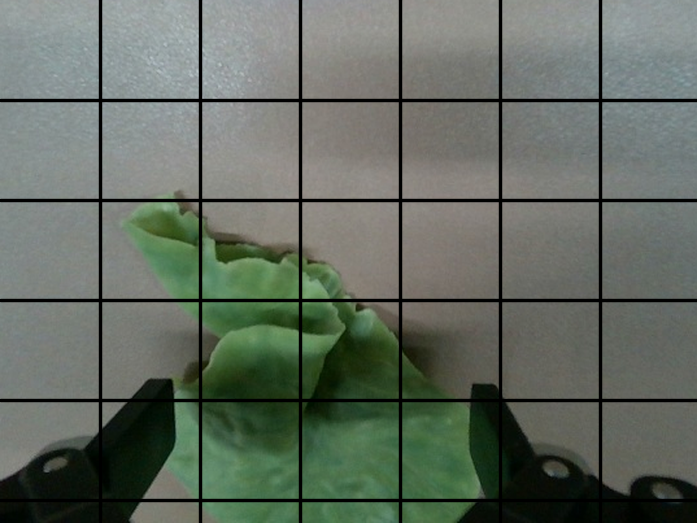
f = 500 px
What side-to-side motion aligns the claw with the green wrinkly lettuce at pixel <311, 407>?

0.003 metres to the left

